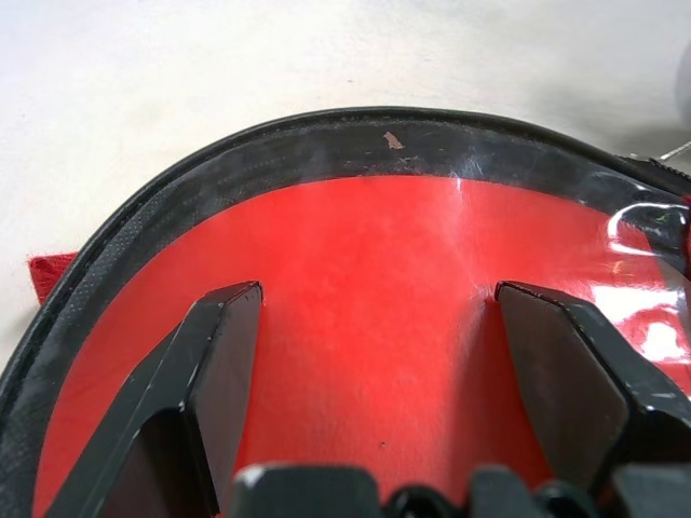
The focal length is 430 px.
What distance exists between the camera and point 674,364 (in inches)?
3.90

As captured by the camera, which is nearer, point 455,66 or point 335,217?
point 335,217

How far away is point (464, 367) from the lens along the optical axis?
9.8 centimetres

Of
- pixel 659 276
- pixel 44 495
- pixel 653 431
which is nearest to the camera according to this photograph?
pixel 653 431

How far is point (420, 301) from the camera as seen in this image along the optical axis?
0.108 meters

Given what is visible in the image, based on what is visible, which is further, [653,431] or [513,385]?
[513,385]

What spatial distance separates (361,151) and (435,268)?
0.048 m

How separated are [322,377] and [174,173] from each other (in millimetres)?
74

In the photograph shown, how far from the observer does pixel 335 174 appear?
0.443 ft

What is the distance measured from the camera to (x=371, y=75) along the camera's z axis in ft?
0.593

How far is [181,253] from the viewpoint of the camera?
0.376 feet

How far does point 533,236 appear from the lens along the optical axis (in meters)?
0.122

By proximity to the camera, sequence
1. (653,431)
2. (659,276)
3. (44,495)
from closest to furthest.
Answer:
(653,431)
(44,495)
(659,276)

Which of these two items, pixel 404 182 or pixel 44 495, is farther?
pixel 404 182

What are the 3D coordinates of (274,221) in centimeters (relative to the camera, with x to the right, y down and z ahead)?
(-2.0, -1.1, 12.2)

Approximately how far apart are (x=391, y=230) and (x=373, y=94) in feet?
0.258

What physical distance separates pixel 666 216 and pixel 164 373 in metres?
0.134

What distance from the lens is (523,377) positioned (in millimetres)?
92

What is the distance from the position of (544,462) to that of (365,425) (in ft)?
0.123

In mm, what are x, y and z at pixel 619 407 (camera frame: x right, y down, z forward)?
(40, 21, 61)

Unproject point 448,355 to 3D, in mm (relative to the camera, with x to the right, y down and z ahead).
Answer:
(24, 22, 100)

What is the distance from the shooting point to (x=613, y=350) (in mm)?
66

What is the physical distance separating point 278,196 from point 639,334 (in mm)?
102
